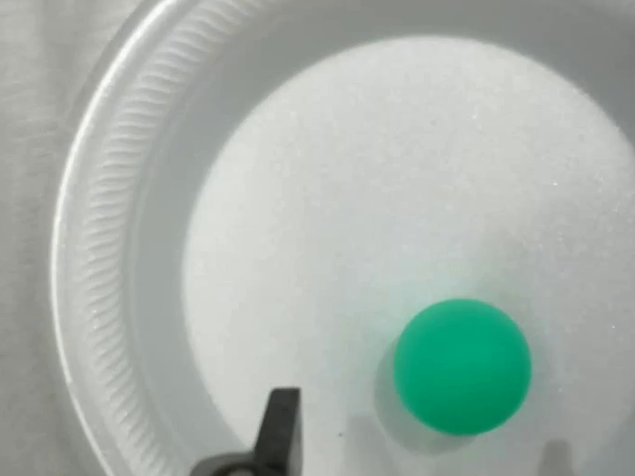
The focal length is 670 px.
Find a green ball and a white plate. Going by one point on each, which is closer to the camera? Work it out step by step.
Green ball: at (461, 352), depth ≈ 18.1 cm
White plate: at (356, 158), depth ≈ 21.0 cm
Depths: 18.1 < 21.0
Closer to the camera: green ball
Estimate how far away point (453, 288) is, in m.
0.213
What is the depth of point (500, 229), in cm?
21.1
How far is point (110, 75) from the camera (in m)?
0.187
